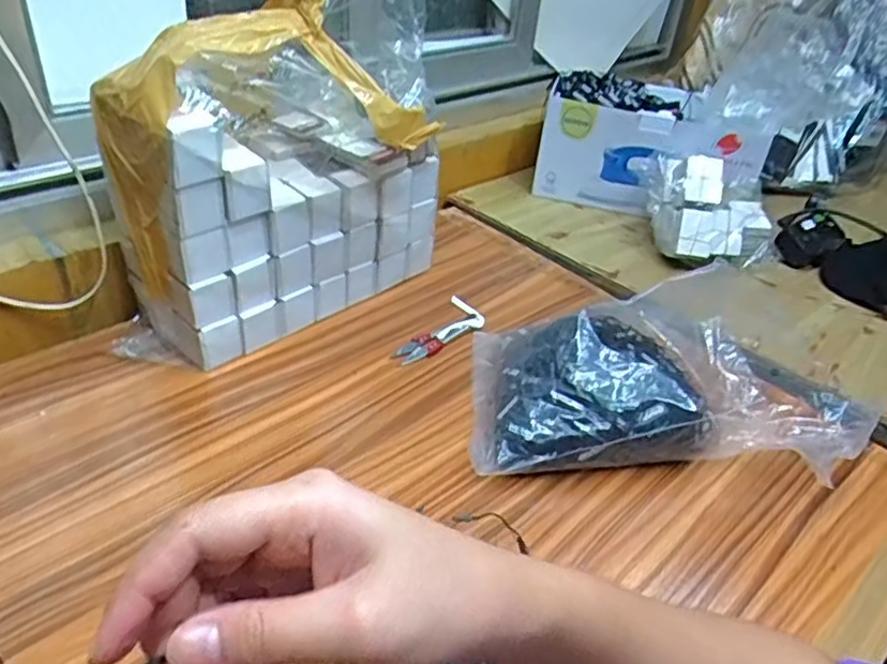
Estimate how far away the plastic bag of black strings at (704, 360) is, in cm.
56.3
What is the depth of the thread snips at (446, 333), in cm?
65.6
